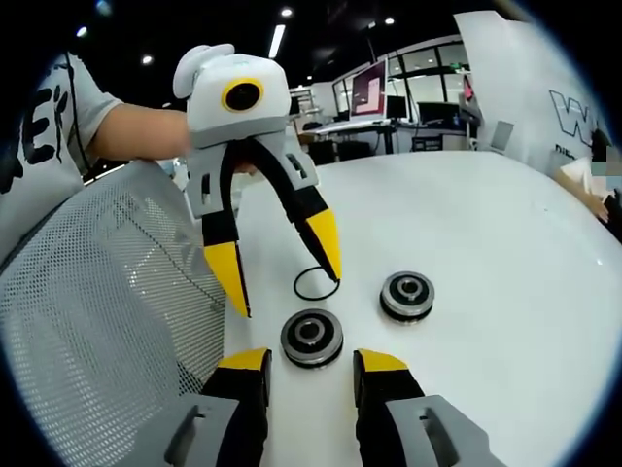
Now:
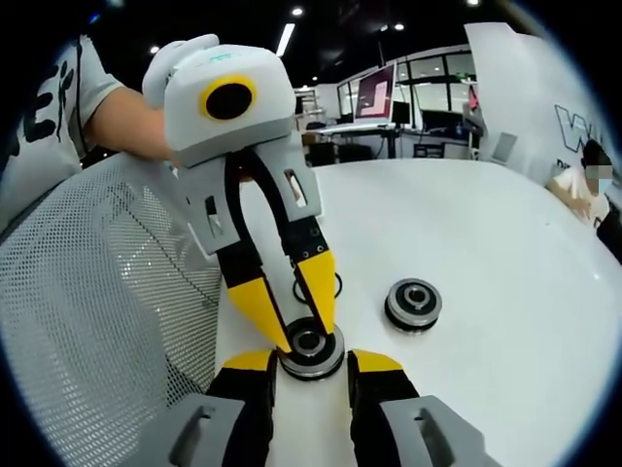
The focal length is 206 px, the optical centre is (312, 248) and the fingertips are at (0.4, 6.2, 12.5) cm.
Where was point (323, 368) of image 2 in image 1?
[324, 355]
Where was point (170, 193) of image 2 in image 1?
[174, 202]
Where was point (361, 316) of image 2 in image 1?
[357, 309]
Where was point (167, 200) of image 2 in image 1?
[171, 209]
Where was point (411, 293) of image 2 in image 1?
[404, 285]
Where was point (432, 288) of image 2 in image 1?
[425, 279]
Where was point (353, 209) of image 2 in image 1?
[350, 206]
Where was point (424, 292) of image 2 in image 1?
[416, 283]
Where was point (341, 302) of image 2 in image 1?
[338, 296]
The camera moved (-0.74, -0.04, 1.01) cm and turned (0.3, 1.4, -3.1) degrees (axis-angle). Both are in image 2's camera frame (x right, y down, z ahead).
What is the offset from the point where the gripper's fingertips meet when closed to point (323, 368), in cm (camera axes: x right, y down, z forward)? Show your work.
Match in image 1: (324, 355)
Lens distortion: too large to triangulate
Depth by eye ≈ 10.4 cm
Right of the camera ≈ 0.6 cm
Down from the camera ≈ 6.9 cm
Offset = (right, down, depth) - fingertips = (0.6, 6.9, 10.4) - (0.4, 6.2, 12.5) = (0.2, 0.7, -2.1) cm
Between the fingers? yes
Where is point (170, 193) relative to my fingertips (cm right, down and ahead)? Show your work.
Match in image 1: (174, 202)
Lens distortion: too large to triangulate
Depth by eye ≈ 21.0 cm
Right of the camera ≈ -18.1 cm
Down from the camera ≈ -7.0 cm
Offset = (right, down, depth) - fingertips = (-18.1, -7.0, 21.0) - (0.4, 6.2, 12.5) = (-18.5, -13.2, 8.5) cm
Between the fingers? no
